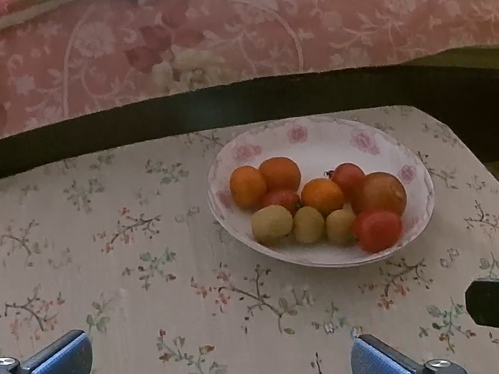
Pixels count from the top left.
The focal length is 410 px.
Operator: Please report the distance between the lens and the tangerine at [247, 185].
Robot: approximately 31.2 centimeters
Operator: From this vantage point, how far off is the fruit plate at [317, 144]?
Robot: approximately 37.0 centimeters
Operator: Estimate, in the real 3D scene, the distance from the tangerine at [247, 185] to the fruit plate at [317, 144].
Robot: approximately 10.4 centimeters
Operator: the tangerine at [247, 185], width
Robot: approximately 2.9 centimeters
